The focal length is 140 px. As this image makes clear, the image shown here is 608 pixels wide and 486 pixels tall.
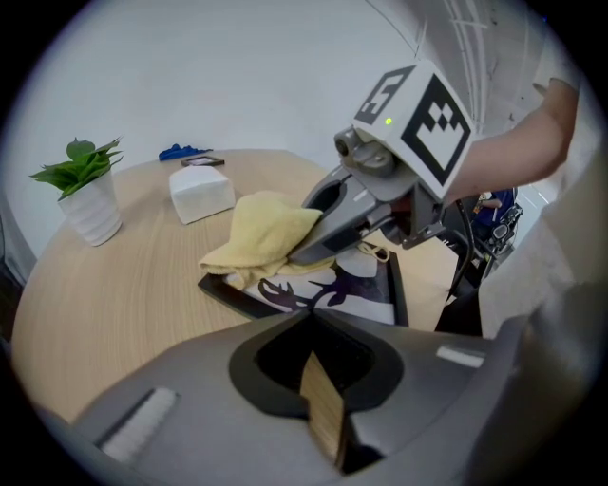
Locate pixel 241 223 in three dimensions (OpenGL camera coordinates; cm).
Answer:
(-5.5, 1.6, -11.8)

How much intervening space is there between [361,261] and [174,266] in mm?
230

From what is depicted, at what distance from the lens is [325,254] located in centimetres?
12.9

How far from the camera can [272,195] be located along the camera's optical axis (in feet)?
0.419

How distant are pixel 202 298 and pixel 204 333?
0.034 m

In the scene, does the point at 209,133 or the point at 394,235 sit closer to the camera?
the point at 394,235

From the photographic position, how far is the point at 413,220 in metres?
0.088

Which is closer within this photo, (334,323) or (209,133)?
(334,323)

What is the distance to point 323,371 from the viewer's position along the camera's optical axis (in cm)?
9.5

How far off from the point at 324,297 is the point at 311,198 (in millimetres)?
108

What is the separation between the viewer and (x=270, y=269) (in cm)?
13.8

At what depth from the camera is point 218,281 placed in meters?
0.121

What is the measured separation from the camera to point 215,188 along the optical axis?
18.7cm

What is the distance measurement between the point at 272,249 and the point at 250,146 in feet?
2.862

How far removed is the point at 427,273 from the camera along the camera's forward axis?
19.6 cm

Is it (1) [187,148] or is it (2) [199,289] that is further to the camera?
(1) [187,148]

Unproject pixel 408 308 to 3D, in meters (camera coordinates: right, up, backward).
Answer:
(0.125, -0.081, -0.143)
